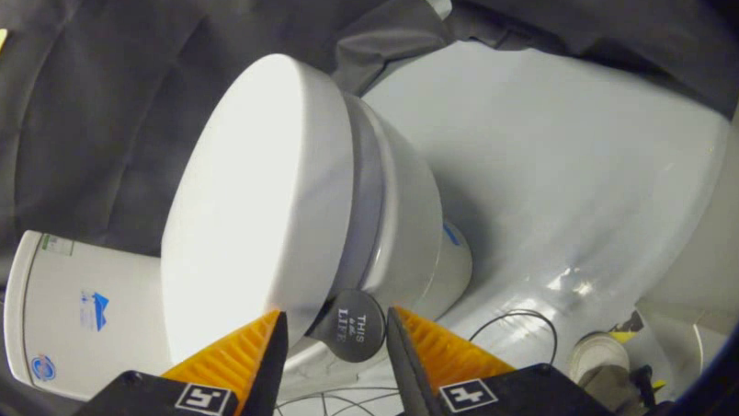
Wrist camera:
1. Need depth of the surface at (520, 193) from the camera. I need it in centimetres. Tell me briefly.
Relative to the camera, the surface at (520, 193) sits at a depth of 53.9 centimetres.
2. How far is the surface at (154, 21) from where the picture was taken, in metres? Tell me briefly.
The distance from the camera to the surface at (154, 21) is 0.474 metres.
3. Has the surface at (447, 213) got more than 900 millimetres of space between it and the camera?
no
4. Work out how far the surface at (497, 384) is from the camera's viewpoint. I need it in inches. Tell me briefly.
The depth of the surface at (497, 384) is 2.8 inches.
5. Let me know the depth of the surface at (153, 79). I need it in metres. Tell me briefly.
The distance between the lens and the surface at (153, 79) is 0.604 metres.
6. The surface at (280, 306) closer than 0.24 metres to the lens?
yes
